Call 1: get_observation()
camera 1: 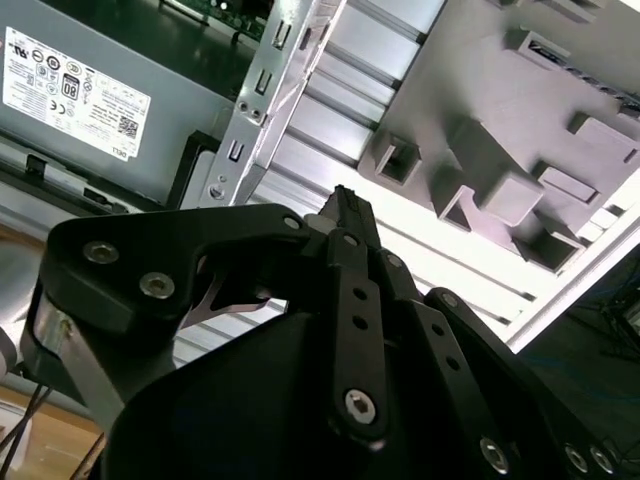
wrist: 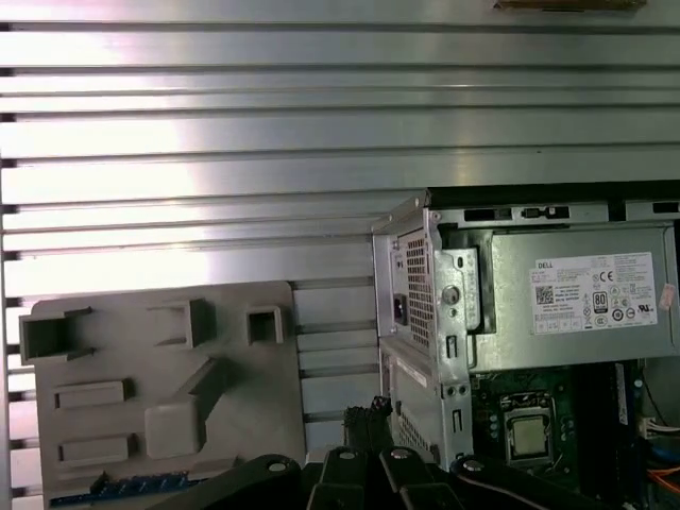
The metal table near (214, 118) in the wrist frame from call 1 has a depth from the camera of 37.8 centimeters.
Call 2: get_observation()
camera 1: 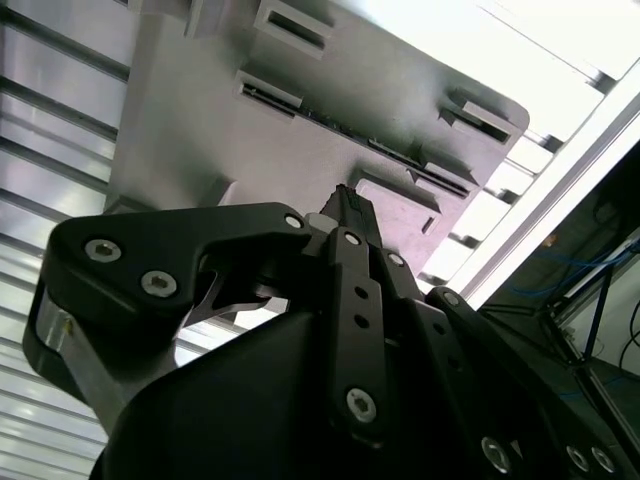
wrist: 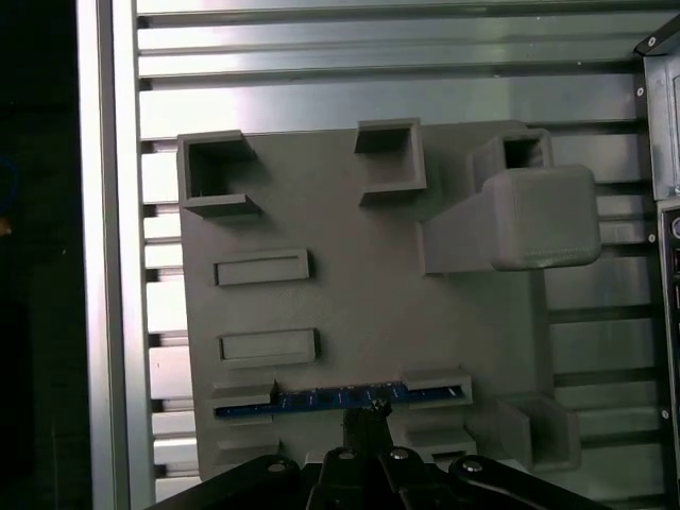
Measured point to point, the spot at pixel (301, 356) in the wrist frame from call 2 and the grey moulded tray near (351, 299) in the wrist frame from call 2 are 4.5 centimeters apart.
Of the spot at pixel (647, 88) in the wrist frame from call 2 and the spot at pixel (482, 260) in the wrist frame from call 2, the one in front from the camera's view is the spot at pixel (482, 260) in the wrist frame from call 2.
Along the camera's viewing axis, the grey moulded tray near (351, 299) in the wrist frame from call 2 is 25.3 centimeters out.
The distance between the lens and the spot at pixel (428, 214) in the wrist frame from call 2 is 25.6 centimeters.
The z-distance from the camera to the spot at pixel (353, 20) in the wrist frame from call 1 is 39.4 centimeters.
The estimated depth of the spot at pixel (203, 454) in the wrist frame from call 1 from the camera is 35.9 centimeters.
